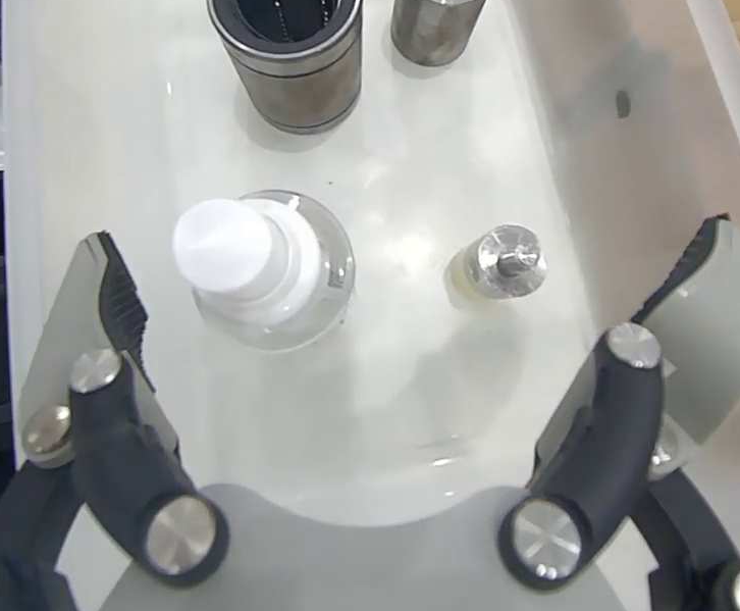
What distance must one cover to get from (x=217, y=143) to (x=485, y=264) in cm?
13.3

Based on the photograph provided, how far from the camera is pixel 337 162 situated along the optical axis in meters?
0.214

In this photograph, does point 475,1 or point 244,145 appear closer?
point 475,1

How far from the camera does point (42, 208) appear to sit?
125mm

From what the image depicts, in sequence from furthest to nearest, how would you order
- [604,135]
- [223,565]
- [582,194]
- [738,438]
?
[582,194] > [604,135] > [738,438] > [223,565]

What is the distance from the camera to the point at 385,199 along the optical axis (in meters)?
0.215

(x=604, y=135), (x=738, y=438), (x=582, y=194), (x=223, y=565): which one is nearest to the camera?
(x=223, y=565)

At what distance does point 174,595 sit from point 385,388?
0.513 ft

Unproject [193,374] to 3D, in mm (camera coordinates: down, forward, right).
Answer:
(28, 213, -75)

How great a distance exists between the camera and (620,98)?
0.522ft

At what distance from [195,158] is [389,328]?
115 mm

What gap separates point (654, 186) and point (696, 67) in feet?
0.140

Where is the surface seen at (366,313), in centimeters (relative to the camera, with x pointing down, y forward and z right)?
(0.3, 21.5, -0.3)

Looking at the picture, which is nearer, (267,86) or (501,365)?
(267,86)

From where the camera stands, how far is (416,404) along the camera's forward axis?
215 mm

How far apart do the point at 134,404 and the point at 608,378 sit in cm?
7.7

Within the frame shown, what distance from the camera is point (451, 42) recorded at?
193mm

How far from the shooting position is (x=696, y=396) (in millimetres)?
87

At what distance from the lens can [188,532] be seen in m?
0.063

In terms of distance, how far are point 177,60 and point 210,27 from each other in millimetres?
23

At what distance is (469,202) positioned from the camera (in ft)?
0.706

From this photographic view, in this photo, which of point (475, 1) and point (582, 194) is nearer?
point (475, 1)

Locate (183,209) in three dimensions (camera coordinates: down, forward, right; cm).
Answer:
(-4.2, 21.4, -8.4)
